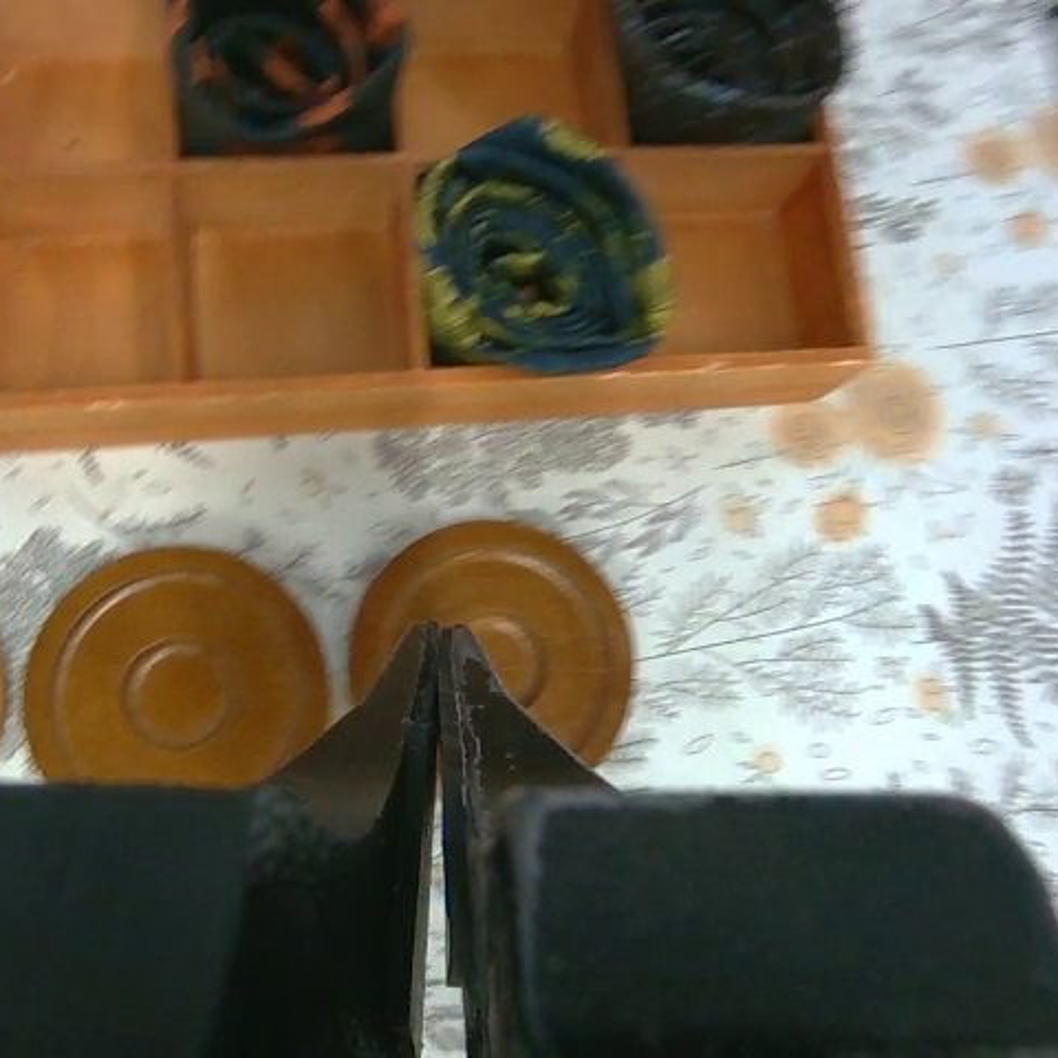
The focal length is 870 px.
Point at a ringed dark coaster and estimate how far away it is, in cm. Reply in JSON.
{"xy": [179, 662], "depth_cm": 31.5}
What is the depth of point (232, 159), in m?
0.307
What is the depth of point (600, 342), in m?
0.308
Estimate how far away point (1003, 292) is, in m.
0.388
